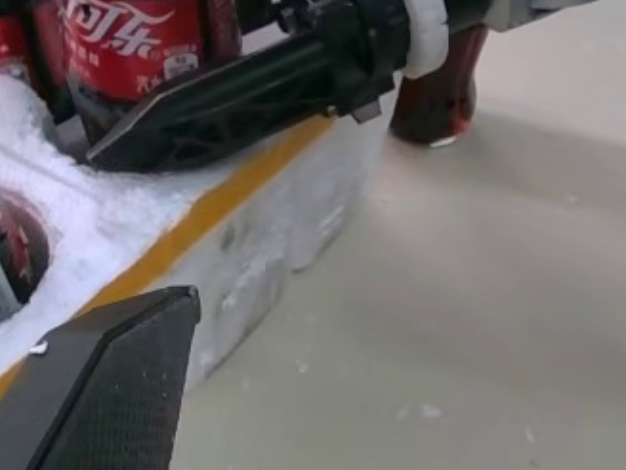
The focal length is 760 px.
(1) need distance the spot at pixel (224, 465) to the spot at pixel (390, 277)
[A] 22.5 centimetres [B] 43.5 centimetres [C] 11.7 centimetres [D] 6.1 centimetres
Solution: C
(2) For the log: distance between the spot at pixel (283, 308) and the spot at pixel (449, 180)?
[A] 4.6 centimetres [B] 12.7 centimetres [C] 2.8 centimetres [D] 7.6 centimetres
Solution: B
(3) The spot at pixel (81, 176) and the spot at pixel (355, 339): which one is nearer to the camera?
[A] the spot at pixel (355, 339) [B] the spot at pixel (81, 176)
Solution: B
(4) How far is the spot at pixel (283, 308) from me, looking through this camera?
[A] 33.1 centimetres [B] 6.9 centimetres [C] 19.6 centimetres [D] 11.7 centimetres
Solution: A
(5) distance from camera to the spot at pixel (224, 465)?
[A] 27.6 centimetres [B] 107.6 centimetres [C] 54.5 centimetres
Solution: A
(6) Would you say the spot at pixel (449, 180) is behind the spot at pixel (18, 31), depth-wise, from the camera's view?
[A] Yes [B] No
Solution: A
